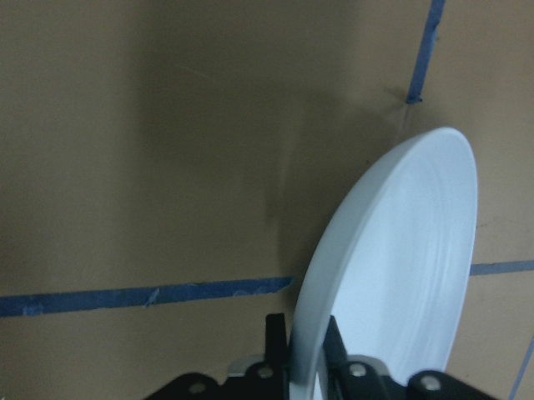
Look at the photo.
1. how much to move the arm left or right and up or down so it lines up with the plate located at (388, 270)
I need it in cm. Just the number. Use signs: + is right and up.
6.4, 0.4
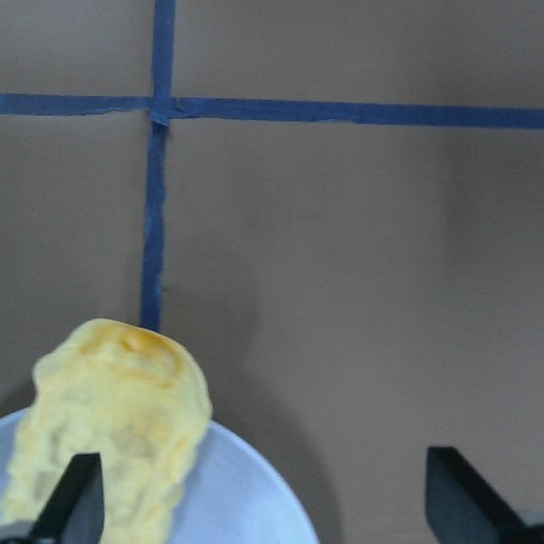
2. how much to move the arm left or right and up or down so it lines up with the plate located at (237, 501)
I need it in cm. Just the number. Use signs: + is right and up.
-0.5, -5.9
